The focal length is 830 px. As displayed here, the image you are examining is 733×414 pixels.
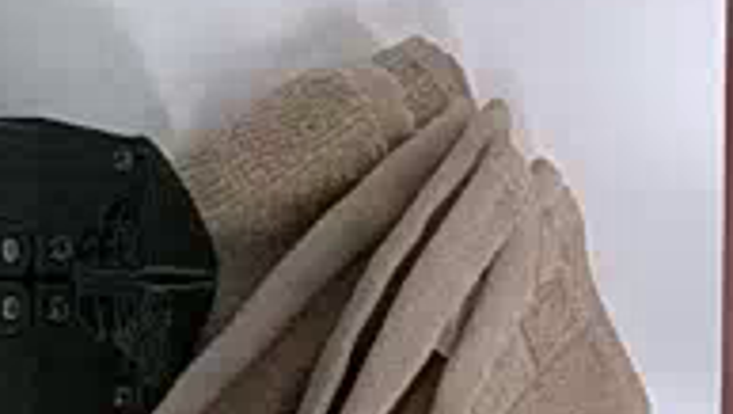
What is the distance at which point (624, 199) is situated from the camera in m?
0.351

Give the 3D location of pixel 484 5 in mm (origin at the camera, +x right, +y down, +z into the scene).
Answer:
(39, -66, 274)

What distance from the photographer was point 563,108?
310 mm

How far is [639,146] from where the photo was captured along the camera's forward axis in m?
0.350

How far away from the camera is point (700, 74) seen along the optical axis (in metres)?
0.372

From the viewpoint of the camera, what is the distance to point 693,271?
16.11 inches

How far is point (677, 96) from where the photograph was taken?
0.363 meters

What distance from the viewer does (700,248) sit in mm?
411

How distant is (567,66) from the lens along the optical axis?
30.7 centimetres

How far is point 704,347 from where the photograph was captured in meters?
0.438

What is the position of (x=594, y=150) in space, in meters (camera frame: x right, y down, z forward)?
(0.093, -0.023, 0.327)
